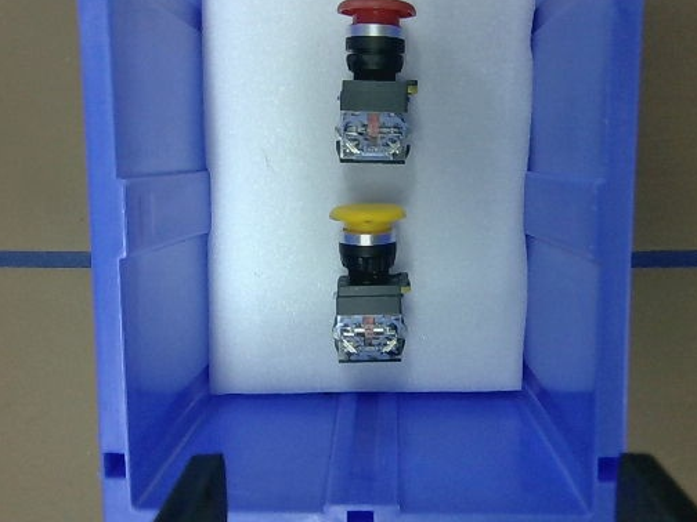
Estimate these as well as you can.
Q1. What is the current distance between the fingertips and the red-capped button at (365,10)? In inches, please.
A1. roughly 8.9 inches

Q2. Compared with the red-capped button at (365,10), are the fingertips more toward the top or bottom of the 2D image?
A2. bottom

